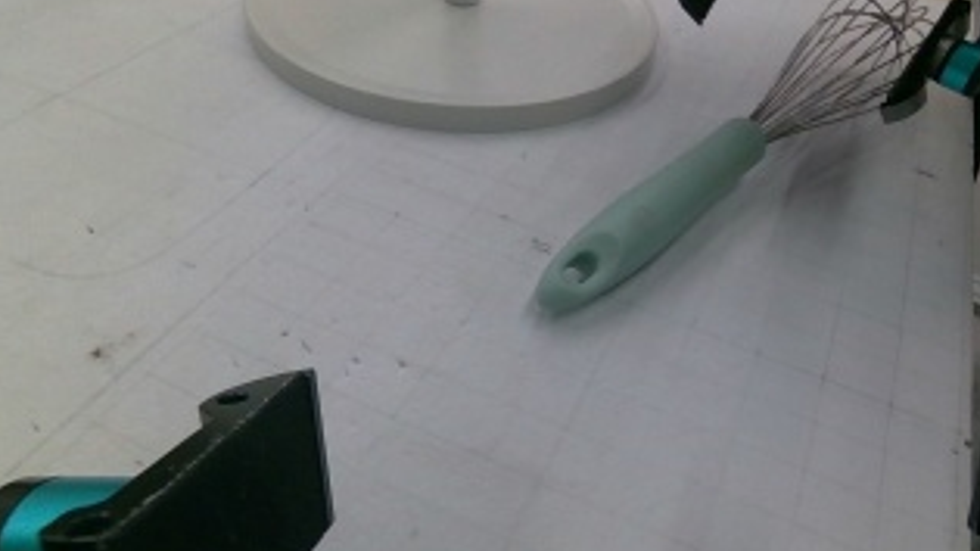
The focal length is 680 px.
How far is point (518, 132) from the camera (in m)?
0.30
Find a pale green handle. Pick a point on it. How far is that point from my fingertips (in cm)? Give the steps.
Where the fingertips would meet: at (639, 406), depth ≈ 11.4 cm
Pale green handle: at (661, 207), depth ≈ 24.5 cm
Forward = object depth - fingertip depth = 24.5 - 11.4 = 13.1 cm
Right of the fingertips ≈ 1.9 cm
Down from the fingertips ≈ -6.3 cm
Straight-line distance = √(forward² + right² + down²) = √(13.1² + 1.9² + (-6.3)²) = 14.7 cm
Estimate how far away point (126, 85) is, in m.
0.29
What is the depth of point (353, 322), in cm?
22.0
